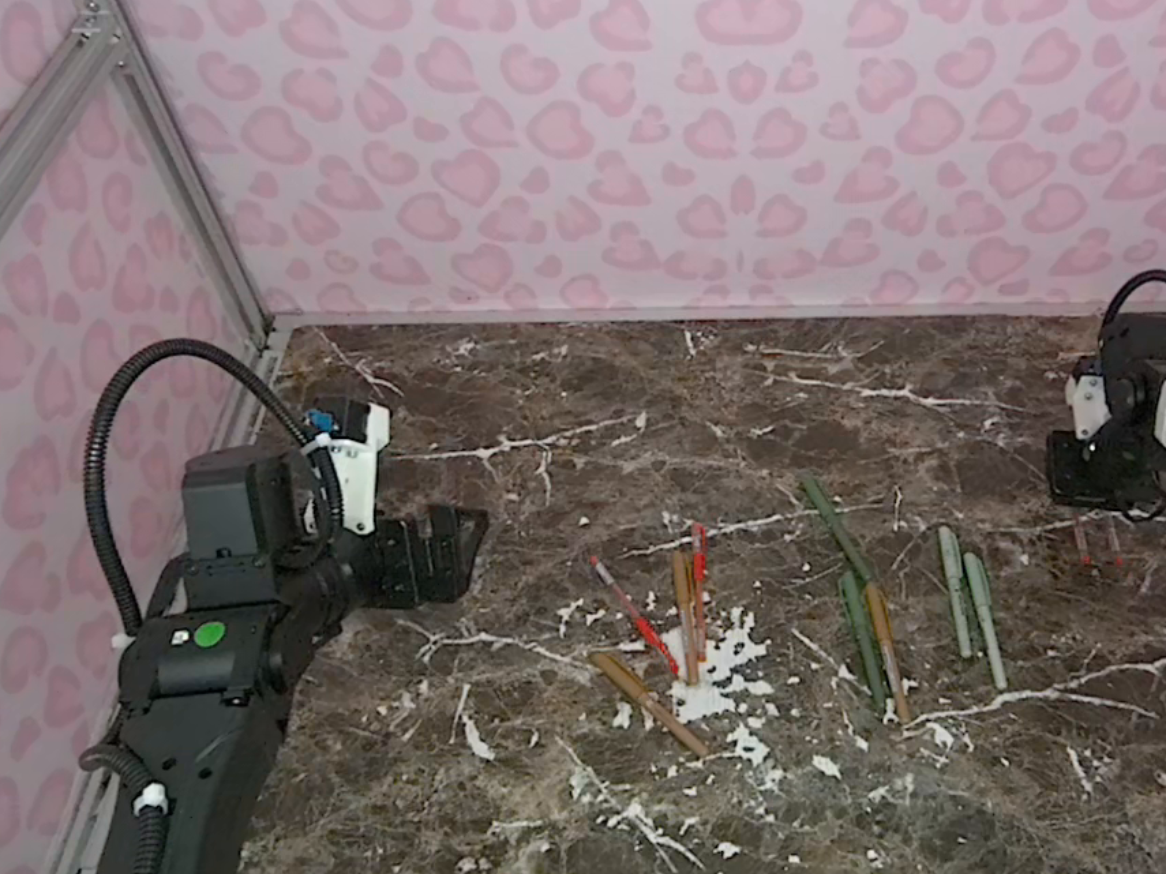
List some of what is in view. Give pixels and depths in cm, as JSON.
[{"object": "dark green pen long", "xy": [806, 477], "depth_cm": 107.1}, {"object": "gold pen thin", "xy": [877, 595], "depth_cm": 98.4}, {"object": "gold pen", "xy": [683, 567], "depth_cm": 100.2}, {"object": "dark green pen short", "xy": [854, 601], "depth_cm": 97.7}, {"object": "gold pen", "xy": [604, 659], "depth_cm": 94.4}]
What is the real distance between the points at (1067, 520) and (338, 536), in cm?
72.2
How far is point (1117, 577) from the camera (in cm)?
100.2
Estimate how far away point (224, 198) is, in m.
1.141
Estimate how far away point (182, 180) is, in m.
1.079
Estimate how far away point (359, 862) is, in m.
0.836
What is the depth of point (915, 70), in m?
1.030
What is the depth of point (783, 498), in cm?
106.8
